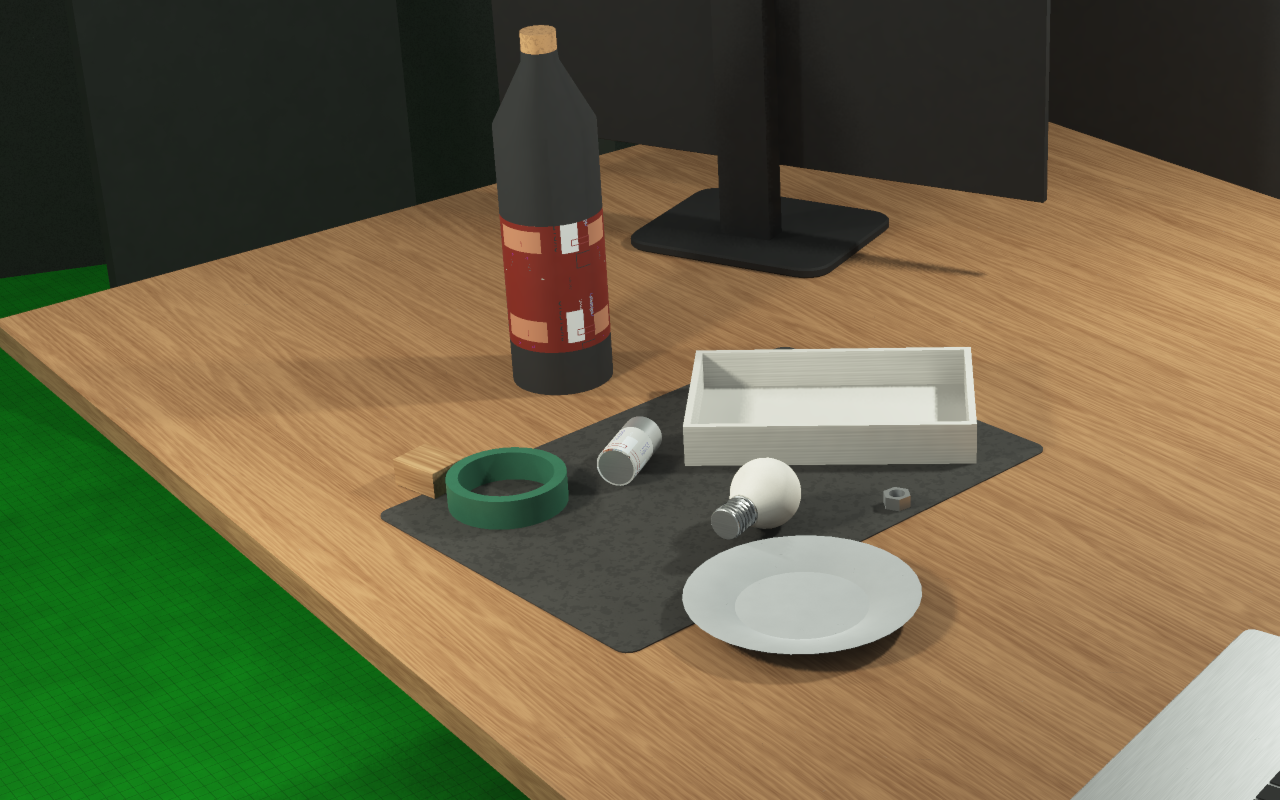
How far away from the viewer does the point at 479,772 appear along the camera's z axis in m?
2.811

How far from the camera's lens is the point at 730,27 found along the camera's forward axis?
2275 mm

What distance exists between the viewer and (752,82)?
228.6 centimetres

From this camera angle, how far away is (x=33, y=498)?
138.95 inches

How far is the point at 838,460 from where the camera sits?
1.916m

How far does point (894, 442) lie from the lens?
1.905 metres

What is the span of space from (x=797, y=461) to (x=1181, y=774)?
0.517 m

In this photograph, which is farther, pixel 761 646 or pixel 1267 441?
pixel 1267 441

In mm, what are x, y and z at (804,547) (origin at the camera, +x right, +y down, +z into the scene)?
(121, 109, 1771)

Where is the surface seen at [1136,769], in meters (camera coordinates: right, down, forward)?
(0.308, 0.229, 1.490)

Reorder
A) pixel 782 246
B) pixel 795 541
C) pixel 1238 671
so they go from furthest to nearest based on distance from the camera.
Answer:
pixel 782 246, pixel 795 541, pixel 1238 671

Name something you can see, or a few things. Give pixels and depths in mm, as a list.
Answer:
- bulb (758, 498): 1790 mm

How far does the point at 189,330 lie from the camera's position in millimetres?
2247

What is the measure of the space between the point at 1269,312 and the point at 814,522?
0.560m

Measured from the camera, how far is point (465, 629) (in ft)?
5.630

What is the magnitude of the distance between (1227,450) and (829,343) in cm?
38.8

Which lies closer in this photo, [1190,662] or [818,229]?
[1190,662]

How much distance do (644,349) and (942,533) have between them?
0.434 metres
